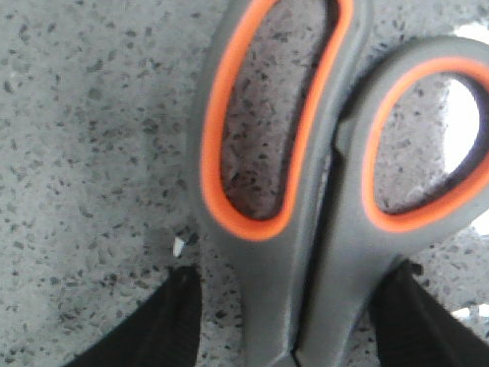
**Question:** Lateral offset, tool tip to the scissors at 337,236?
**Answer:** 11mm to the right, approximately.

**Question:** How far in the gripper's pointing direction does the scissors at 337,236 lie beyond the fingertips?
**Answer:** Roughly 6mm.

